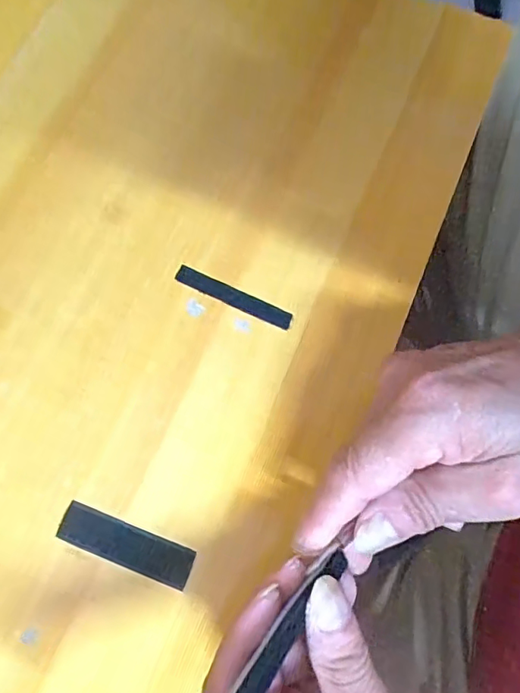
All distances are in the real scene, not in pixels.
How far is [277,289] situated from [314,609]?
0.171 meters

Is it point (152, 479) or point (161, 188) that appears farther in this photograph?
point (161, 188)

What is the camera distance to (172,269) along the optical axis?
0.979 feet

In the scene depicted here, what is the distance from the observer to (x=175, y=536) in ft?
0.858

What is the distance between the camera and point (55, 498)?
26.4cm

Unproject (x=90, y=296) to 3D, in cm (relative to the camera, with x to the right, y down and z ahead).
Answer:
(-9.8, -2.9, 29.5)

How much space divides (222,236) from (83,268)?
0.274 ft

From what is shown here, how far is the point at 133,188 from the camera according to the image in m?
0.312

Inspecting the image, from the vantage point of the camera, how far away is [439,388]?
0.183 metres

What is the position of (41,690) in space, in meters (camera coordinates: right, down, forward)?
(-0.104, 0.163, 0.242)

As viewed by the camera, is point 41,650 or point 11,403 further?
point 11,403

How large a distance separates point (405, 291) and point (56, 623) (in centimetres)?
25.5

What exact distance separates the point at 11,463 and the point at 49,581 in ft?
0.206

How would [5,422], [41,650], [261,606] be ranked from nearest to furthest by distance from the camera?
[261,606], [41,650], [5,422]

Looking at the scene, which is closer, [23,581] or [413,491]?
[413,491]

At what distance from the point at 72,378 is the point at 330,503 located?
161mm

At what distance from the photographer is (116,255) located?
0.301 metres

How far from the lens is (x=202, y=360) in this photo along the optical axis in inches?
11.33

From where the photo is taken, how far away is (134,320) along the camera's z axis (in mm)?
291

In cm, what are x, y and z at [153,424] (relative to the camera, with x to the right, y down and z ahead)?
(-5.8, 4.2, 27.8)

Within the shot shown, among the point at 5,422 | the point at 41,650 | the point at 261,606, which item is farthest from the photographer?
the point at 5,422

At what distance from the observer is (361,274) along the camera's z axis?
0.304 meters

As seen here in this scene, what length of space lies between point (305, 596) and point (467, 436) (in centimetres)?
8.6
